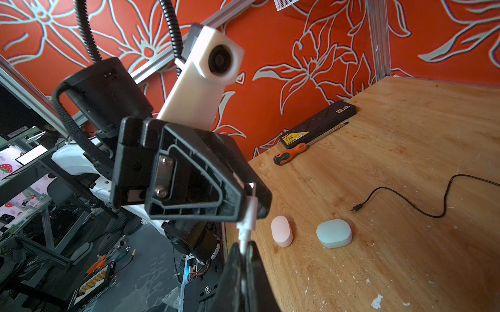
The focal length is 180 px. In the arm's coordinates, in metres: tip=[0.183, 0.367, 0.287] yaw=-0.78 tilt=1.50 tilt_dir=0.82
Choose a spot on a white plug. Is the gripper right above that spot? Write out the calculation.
White plug: at (248, 224)
Where the gripper would land: (245, 251)
Gap right in the image ≈ 0.007 m
Gap up in the image ≈ 0.006 m
Image right, in the arm's axes = (cos(yaw), sin(yaw)) = (cos(-0.78), sin(-0.78)) = (0.711, -0.703)
Image up, in the arm's axes = (-sin(yaw), cos(yaw)) = (0.703, 0.711)
Move = gap right × image right + gap up × image up = 0.007 × (0.711, -0.703) + 0.006 × (0.703, 0.711) = (0.009, -0.001) m
New position = tip + move = (0.183, 0.367) + (0.009, -0.001) = (0.192, 0.366) m
Distance to move = √(0.009² + (-0.001)²) = 0.009 m
Lined up (within 0.02 m)? 0.009 < 0.02, so yes
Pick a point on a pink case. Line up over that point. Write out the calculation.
Pink case: at (282, 231)
Where the gripper would land: (245, 251)
Gap right in the image ≈ -0.036 m (measured parallel to the ground, though from here the point appears right of the landing spot)
Gap up in the image ≈ 0.185 m
Image right, in the arm's axes = (cos(yaw), sin(yaw)) = (cos(-0.78), sin(-0.78)) = (0.711, -0.703)
Image up, in the arm's axes = (-sin(yaw), cos(yaw)) = (0.703, 0.711)
Move = gap right × image right + gap up × image up = -0.036 × (0.711, -0.703) + 0.185 × (0.703, 0.711) = (0.104, 0.157) m
New position = tip + move = (0.183, 0.367) + (0.104, 0.157) = (0.287, 0.524) m
Distance to move = √(0.104² + 0.157²) = 0.188 m
Lined up before the move (within 0.02 m)? 0.188 ≥ 0.02, so no
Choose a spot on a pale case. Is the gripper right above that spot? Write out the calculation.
Pale case: at (334, 233)
Where the gripper would land: (245, 251)
Gap right in the image ≈ 0.058 m
Gap up in the image ≈ 0.150 m
Image right, in the arm's axes = (cos(yaw), sin(yaw)) = (cos(-0.78), sin(-0.78)) = (0.711, -0.703)
Image up, in the arm's axes = (-sin(yaw), cos(yaw)) = (0.703, 0.711)
Move = gap right × image right + gap up × image up = 0.058 × (0.711, -0.703) + 0.150 × (0.703, 0.711) = (0.147, 0.066) m
New position = tip + move = (0.183, 0.367) + (0.147, 0.066) = (0.330, 0.433) m
Distance to move = √(0.147² + 0.066²) = 0.161 m
Lined up (within 0.02 m)? 0.161 ≥ 0.02, so no
